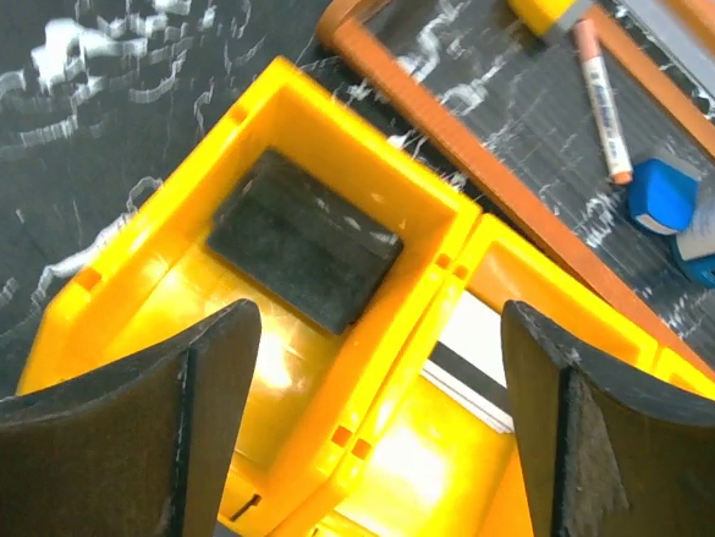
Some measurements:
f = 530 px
<question>Does forward motion of 0.064 m put the gripper's fingertips on the near side of the point level with the yellow bin tray at 358,166?</question>
<answer>yep</answer>
<question>quick check: gripper to the left of the yellow bin tray at 358,166?</question>
<answer>nope</answer>
